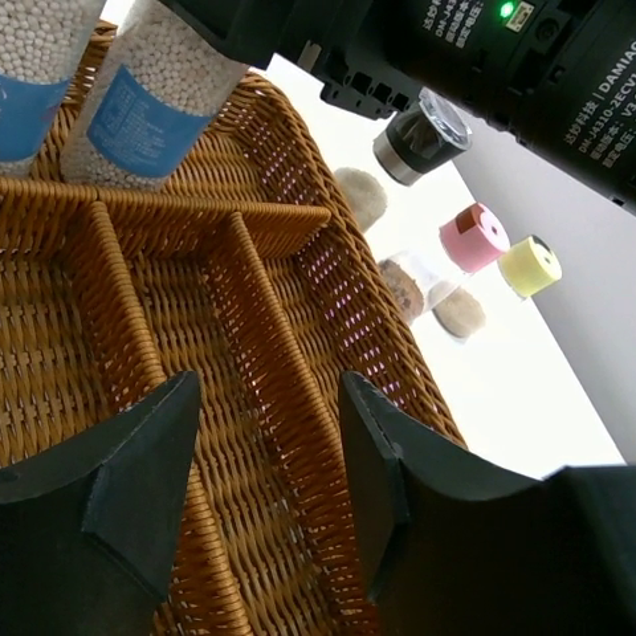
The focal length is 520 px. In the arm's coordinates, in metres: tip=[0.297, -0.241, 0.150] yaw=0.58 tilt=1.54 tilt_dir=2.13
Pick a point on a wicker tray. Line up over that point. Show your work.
Wicker tray: pixel (41, 298)
Spot straight below the gripper: (105, 501)
Error right in the picture: about -0.054 m
Error up in the picture: about 0.089 m
Picture right, in the arm's axes = (cos(yaw), sin(yaw)) = (cos(0.58), sin(0.58)) = (0.836, 0.548)
Picture up, in the arm's axes = (-sin(yaw), cos(yaw)) = (-0.548, 0.836)
Move = error right * picture right + error up * picture up = -0.054 * (0.836, 0.548) + 0.089 * (-0.548, 0.836) = (-0.094, 0.045) m
Goal = tip + move = (0.297, -0.241) + (-0.094, 0.045) = (0.203, -0.196) m
Distance to move = sqrt((-0.094)^2 + 0.045^2) = 0.104 m
Lined up before the move (within 0.02 m)? 0.104 >= 0.02, so no
